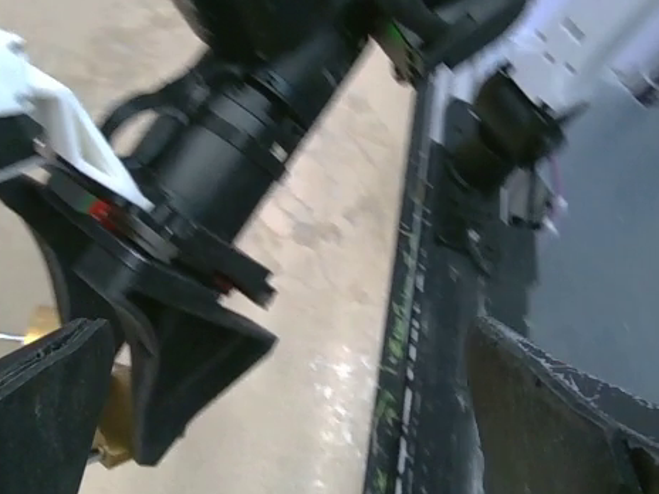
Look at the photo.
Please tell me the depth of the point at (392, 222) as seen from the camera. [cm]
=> That's 58.4 centimeters.
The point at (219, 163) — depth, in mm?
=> The point at (219, 163) sits about 225 millimeters away.
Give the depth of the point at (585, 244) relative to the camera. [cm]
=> The camera is 65.0 centimeters from the point at (585, 244).
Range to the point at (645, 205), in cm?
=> 71.6 centimeters, roughly.
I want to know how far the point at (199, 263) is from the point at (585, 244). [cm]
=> I get 53.7 centimeters.
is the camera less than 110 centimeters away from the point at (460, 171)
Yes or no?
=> yes
